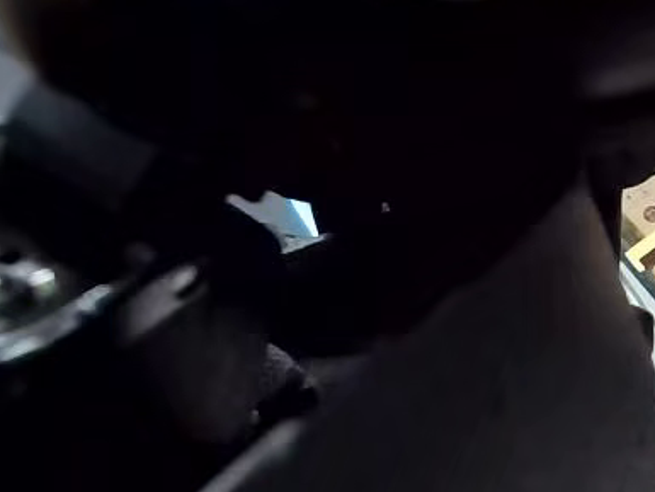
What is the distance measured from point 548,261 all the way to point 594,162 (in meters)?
0.014

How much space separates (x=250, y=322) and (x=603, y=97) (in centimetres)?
5.2

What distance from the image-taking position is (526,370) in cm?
6.3

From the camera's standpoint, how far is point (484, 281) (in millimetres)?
64

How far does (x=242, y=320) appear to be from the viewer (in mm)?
71

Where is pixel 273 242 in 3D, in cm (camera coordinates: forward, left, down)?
(7.5, 0.7, 0.0)

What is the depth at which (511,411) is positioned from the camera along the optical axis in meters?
0.064

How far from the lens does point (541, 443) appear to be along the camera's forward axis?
64 mm

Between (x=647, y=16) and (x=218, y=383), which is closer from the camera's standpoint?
(x=647, y=16)

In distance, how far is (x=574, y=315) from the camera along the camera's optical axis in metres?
0.067

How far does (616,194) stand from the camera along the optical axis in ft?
0.249

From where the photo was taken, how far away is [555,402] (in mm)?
64

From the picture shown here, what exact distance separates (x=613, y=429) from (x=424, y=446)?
3.1cm

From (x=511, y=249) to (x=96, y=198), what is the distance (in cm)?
5.0

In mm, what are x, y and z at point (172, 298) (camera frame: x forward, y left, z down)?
(63, 17, 6)

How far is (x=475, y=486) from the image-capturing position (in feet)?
0.199

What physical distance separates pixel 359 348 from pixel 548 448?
3.0 centimetres

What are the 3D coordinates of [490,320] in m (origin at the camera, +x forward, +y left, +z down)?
(0.063, -0.021, 0.010)
